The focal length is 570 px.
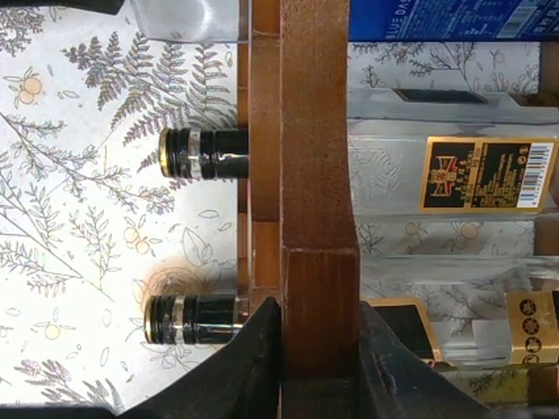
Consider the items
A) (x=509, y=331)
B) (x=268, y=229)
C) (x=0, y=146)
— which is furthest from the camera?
(x=0, y=146)

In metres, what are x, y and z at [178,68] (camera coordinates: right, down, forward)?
(-0.062, -0.087, 0.364)

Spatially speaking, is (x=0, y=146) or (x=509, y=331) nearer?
(x=509, y=331)

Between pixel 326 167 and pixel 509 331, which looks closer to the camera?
pixel 326 167

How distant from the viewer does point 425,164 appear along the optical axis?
11.80 inches

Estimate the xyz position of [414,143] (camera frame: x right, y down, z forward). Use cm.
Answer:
(7.1, -3.4, 29.5)

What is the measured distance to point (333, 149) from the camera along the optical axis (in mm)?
125

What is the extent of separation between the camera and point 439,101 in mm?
313

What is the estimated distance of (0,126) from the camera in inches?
13.92

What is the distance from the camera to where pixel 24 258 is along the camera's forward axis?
356mm

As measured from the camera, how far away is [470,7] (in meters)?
0.307

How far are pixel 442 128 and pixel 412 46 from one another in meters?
0.107

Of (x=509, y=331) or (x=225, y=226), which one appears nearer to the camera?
(x=509, y=331)

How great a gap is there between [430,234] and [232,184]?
13.3 cm

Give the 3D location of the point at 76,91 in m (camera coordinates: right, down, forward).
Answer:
(-0.122, -0.071, 0.358)

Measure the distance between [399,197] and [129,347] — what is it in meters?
0.194

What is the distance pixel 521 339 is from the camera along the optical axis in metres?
0.301

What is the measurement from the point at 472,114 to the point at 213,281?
0.618ft

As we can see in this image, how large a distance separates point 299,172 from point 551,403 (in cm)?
30.7

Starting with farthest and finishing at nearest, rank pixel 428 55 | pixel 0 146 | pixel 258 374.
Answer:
pixel 428 55
pixel 0 146
pixel 258 374

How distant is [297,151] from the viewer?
0.407ft

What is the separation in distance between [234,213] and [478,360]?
173mm

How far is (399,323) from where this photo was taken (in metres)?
0.299
